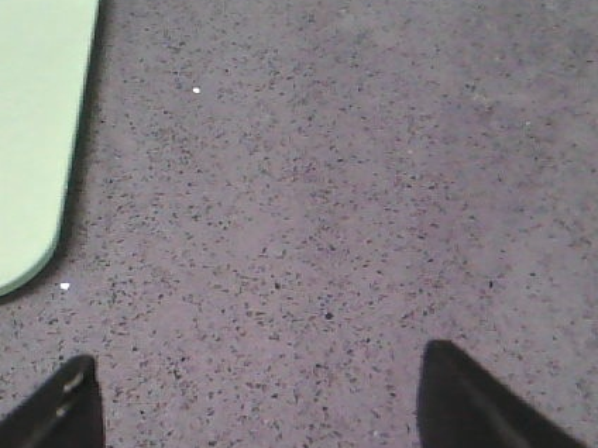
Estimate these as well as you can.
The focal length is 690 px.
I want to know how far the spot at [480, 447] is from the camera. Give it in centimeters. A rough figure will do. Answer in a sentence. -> It's roughly 9 cm from the lens.
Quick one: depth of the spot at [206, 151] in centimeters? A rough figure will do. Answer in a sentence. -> It's about 36 cm away.
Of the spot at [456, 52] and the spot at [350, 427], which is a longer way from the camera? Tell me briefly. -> Probably the spot at [456, 52].
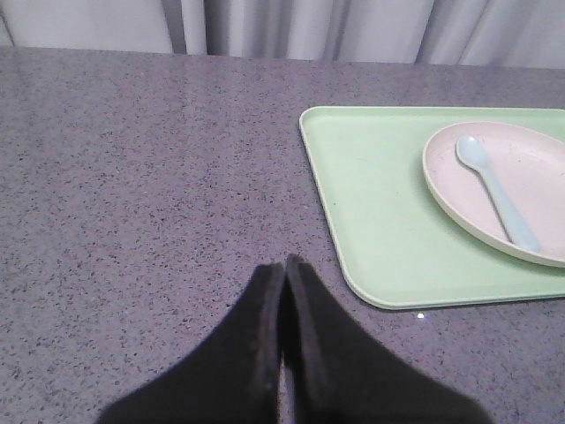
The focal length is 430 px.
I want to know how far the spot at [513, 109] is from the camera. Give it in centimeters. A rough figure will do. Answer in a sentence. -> It's roughly 55 cm from the lens.
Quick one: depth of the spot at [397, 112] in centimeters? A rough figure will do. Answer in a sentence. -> It's about 52 cm away.
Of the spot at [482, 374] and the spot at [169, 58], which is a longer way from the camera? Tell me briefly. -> Probably the spot at [169, 58].
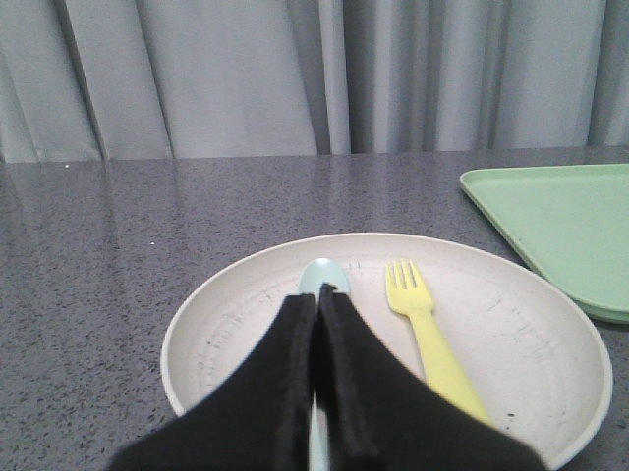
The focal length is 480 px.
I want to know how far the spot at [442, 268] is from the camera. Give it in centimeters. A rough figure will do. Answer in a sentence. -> It's roughly 31 cm from the lens.
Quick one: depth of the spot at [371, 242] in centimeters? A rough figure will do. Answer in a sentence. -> It's about 33 cm away.
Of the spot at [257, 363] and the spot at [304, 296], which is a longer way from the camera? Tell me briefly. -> Probably the spot at [304, 296].
